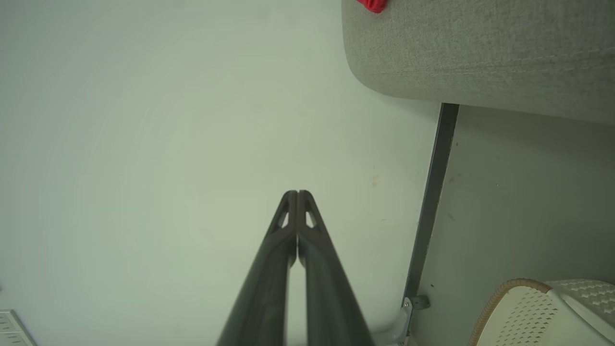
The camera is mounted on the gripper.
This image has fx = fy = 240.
Seen from the camera, point (49, 122) lies at a depth of 45.4 centimetres.
Point (530, 300) lies at roughly 35.6 centimetres from the camera.
Weighing point (562, 75) against point (521, 144) for camera distance, the nearer is point (562, 75).
Between point (510, 331) and point (52, 146), the lens is nearest to point (510, 331).
Measured from the camera, point (260, 86) is 50.0 centimetres away.
The actual distance between point (530, 300) and point (49, 122) is close to 94.3 centimetres.
Point (260, 86) and point (52, 146) are 46.1 centimetres apart.
The distance of point (510, 331) from point (562, 75) is about 46.1 centimetres.
